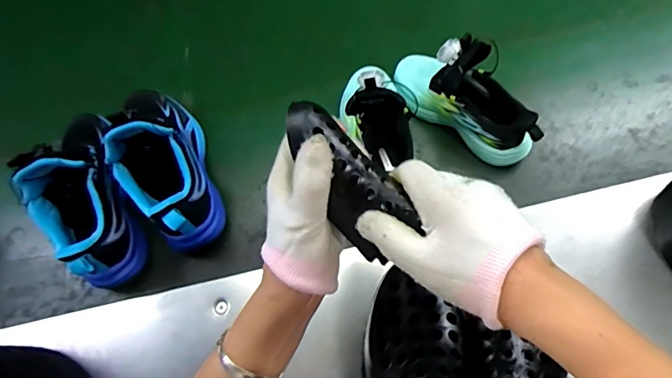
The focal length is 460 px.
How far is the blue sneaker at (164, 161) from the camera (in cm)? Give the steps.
Edges: (123, 106), (221, 233)
Real span parallel to the image plane ~ 18.6 cm
Span in pixels = sqrt((221 - 123)**2 + (233 - 106)**2) = 160 px
Distance = focal length * real span / span in pixels = 460 * 18.6 / 160 = 53.5 cm
